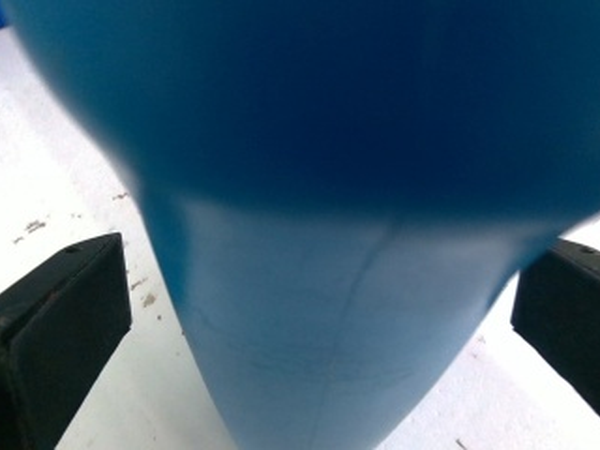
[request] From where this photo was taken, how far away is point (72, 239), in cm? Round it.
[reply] 19 cm
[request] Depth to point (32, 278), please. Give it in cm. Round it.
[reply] 7 cm
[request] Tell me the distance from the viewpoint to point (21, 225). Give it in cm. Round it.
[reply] 19 cm
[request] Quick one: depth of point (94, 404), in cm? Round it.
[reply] 15 cm
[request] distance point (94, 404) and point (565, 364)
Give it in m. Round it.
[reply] 0.15 m
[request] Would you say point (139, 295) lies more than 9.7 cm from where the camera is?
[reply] yes
